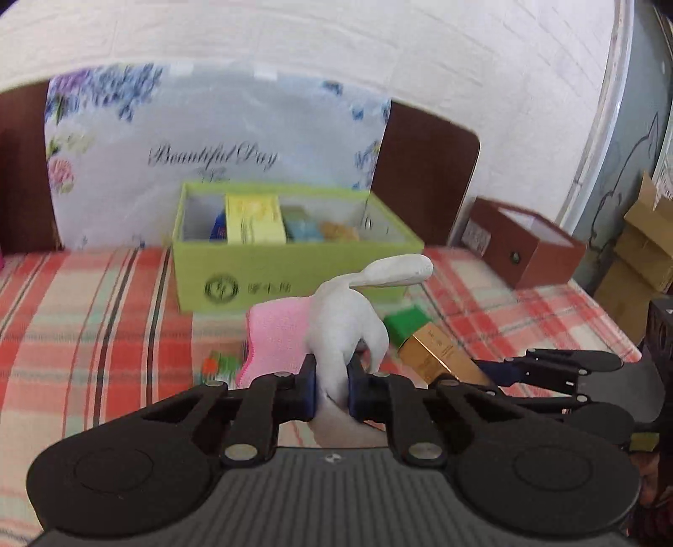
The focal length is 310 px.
camera to the surface at (85, 261) longer than camera to the surface at (475, 253)? -> No
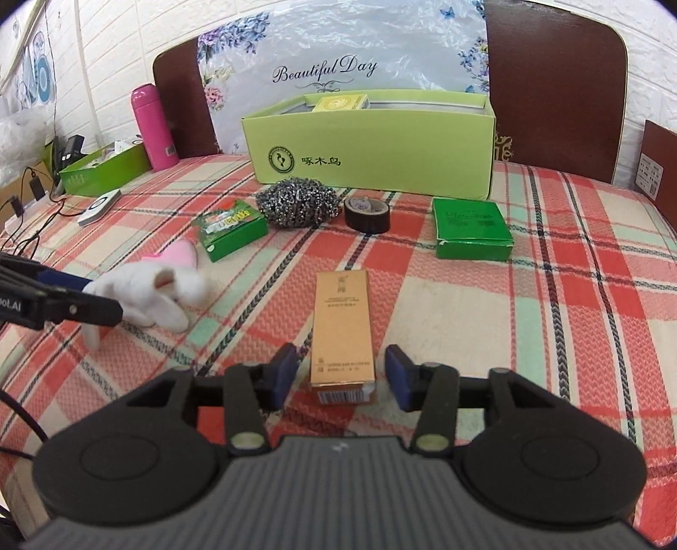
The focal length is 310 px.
camera to the surface at (470, 202) longer than camera to the surface at (94, 180)? -> No
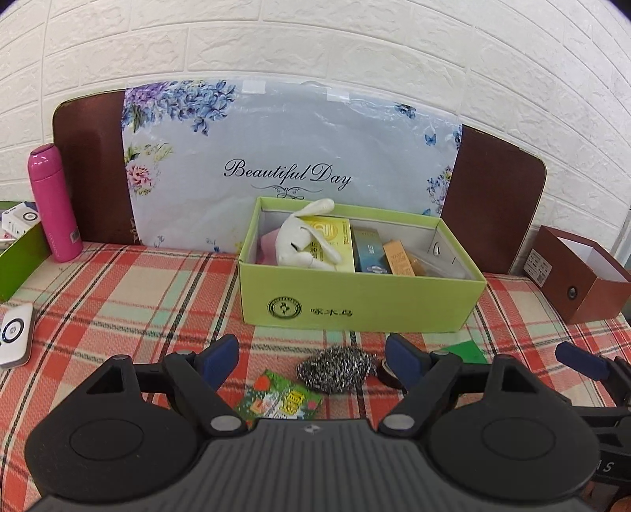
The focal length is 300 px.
camera to the surface at (516, 374) longer than camera to the surface at (453, 34)? -> No
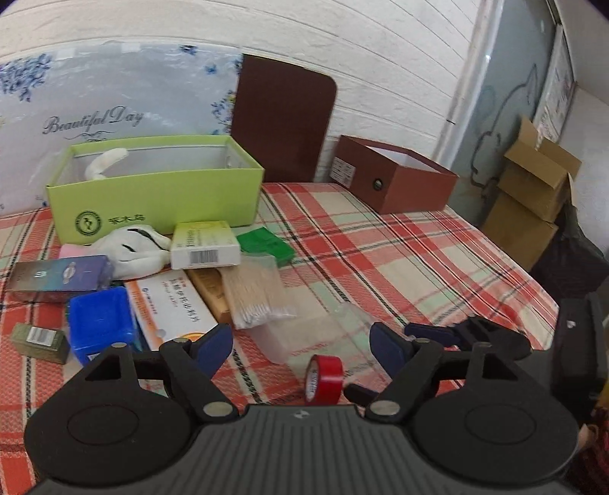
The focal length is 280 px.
camera to the surface at (251, 244) longer than camera to the surface at (108, 375)? -> Yes
